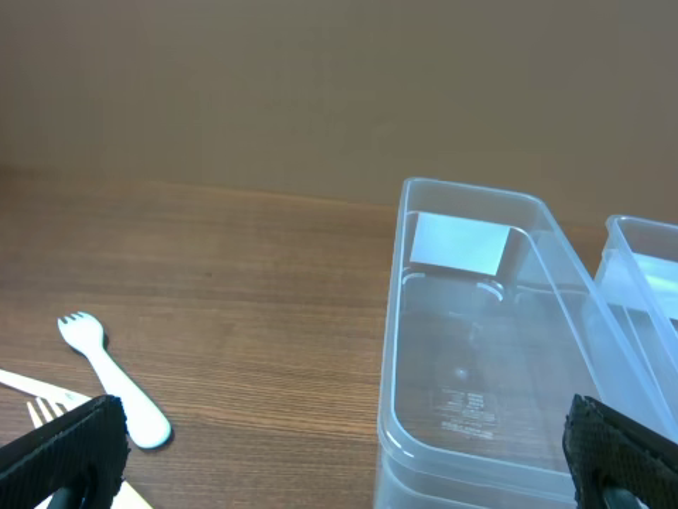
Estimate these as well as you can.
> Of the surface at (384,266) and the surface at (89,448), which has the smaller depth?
the surface at (89,448)
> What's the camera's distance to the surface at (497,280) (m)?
0.465 m
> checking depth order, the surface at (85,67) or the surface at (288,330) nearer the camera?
the surface at (288,330)
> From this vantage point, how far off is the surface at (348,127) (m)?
0.578 m
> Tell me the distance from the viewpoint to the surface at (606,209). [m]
0.617 m
